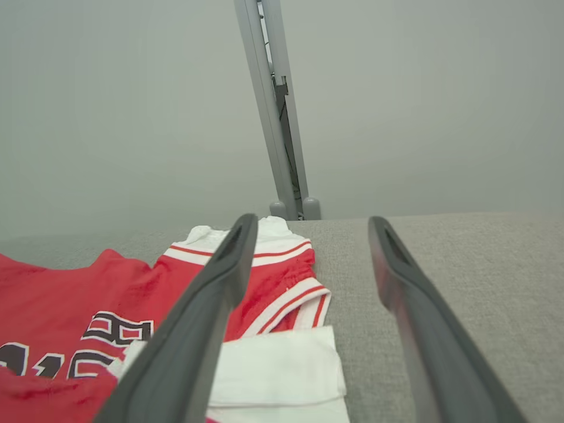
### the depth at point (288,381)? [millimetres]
167 millimetres

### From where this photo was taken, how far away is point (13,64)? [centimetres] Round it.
62 centimetres

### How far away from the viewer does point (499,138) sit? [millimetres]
498 millimetres

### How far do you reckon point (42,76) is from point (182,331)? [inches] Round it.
31 inches

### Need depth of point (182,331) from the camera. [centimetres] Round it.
7 centimetres

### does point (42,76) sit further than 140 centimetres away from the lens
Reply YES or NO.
NO

